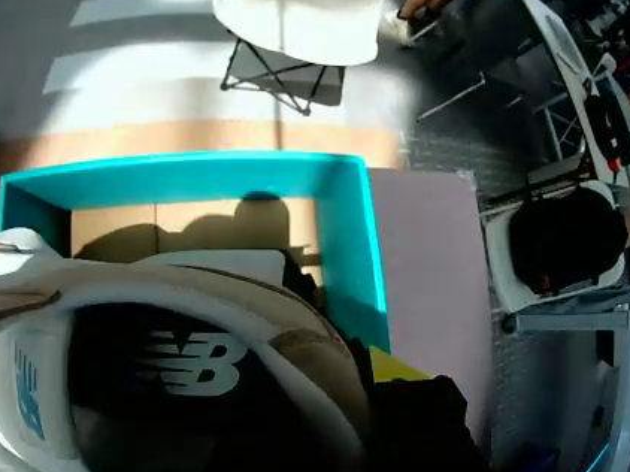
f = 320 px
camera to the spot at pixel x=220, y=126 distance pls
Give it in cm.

Its depth is about 118.0 cm.

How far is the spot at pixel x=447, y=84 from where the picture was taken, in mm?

Somewhere near 1648 mm.

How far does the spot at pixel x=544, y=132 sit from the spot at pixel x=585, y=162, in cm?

Straight line: 127.4 cm.

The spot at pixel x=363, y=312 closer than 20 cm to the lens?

no

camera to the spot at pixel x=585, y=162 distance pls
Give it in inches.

The camera is 40.2 in from the spot at pixel x=585, y=162.

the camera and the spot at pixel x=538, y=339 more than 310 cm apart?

no

